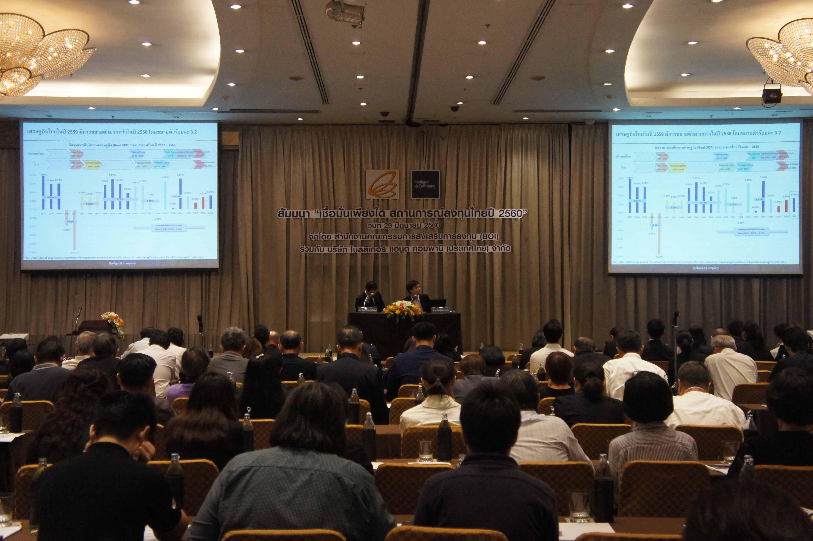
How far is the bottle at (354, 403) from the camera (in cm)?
668.0
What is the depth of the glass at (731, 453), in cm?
538.1
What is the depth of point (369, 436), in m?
5.704
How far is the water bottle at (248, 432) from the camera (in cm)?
578.0
